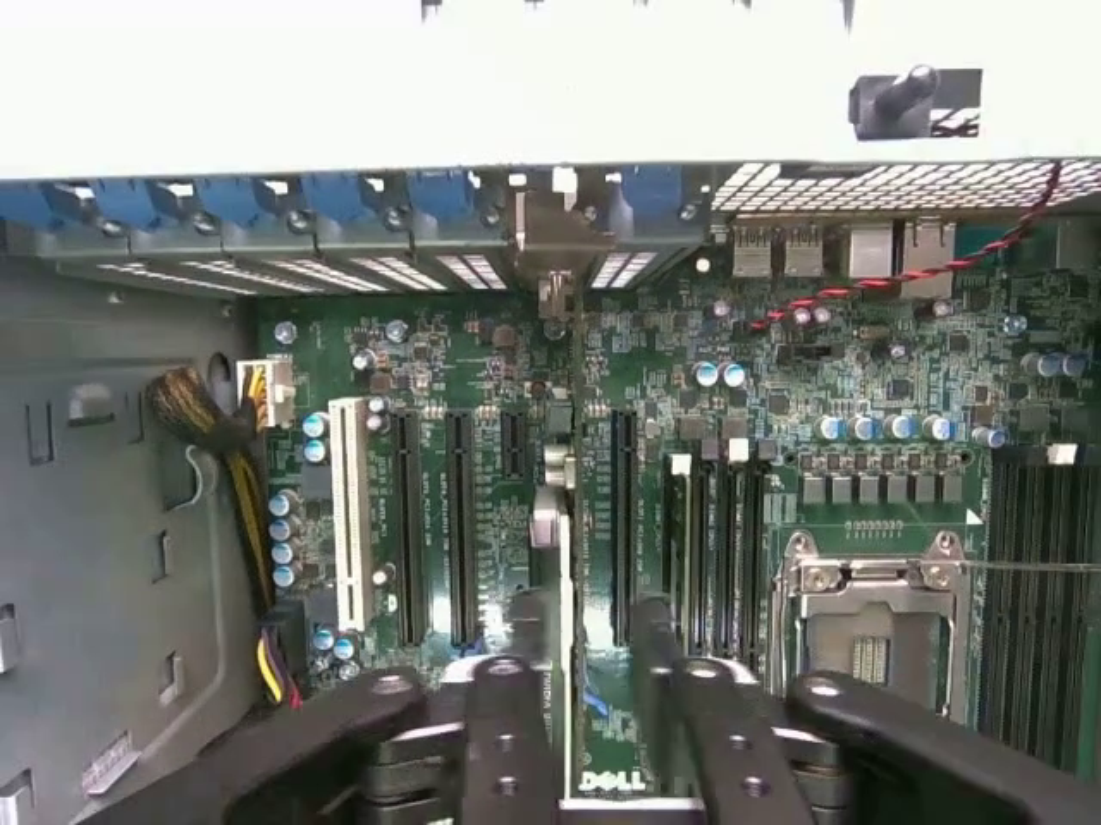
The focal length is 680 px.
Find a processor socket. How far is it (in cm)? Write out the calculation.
Position in the image: (878, 619)
Endpoints: (772, 617), (966, 627)
Apparent size = √((966 - 772)² + (627 - 617)²) = 194 px
Real size ≈ 7.5 cm
Distance from the camera = focal length · real size / apparent size = 680 · 7.5 / 194 = 26.3 cm
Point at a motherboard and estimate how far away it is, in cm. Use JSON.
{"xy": [850, 485], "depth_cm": 25.2}
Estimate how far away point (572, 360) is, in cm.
23.3
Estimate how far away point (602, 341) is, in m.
0.251
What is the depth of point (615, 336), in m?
0.251
